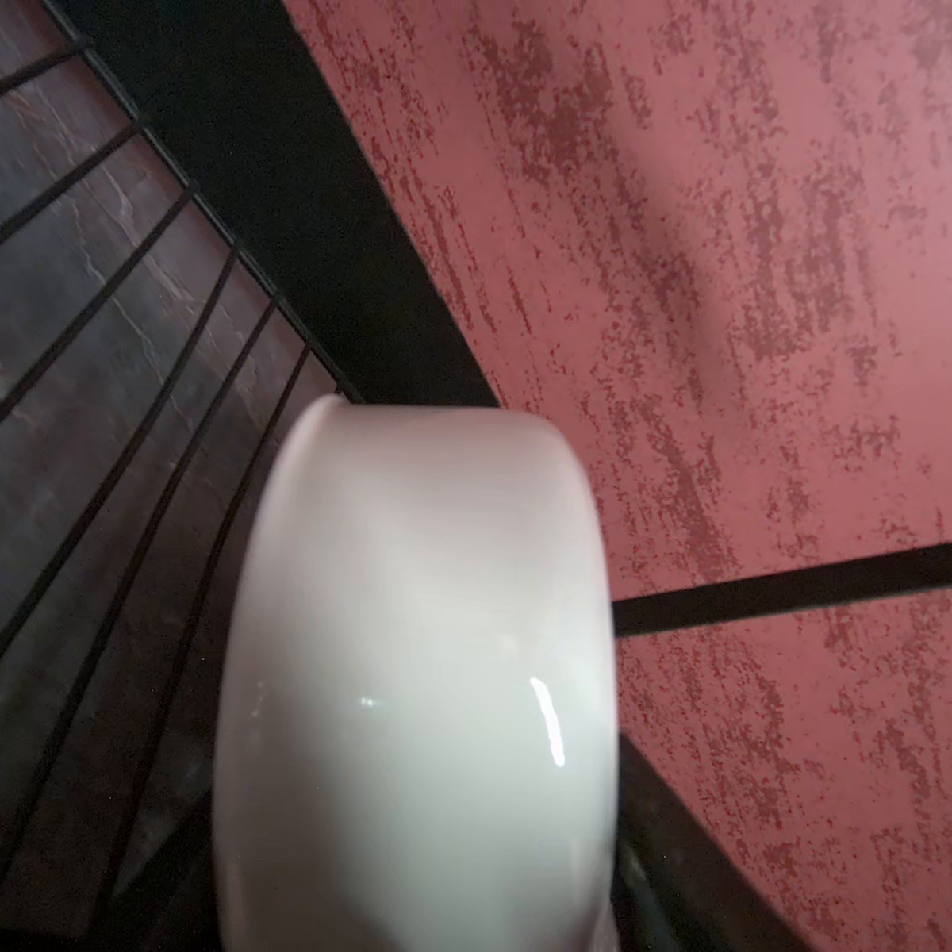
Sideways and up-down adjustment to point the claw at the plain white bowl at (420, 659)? 0.0 cm left, 3.7 cm up
